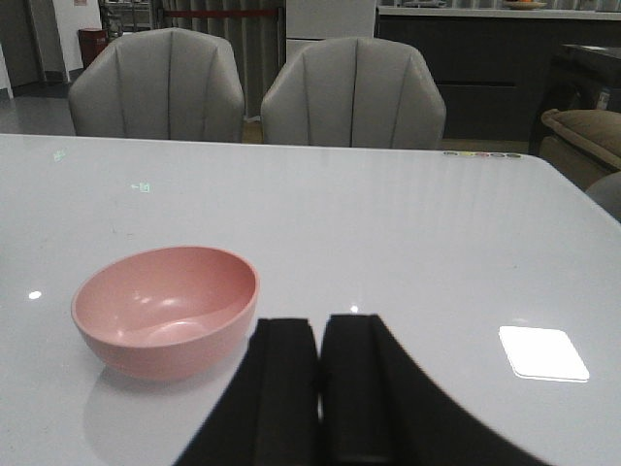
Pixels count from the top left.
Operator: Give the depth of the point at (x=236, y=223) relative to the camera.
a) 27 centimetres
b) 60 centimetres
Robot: b
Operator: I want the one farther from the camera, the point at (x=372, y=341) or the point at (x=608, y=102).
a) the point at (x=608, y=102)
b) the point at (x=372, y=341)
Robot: a
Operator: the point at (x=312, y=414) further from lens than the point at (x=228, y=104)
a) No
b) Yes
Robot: a
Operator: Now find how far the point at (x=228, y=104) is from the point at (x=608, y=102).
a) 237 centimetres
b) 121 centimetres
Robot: b
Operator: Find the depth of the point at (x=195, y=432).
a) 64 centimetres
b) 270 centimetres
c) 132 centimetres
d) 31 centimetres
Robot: d
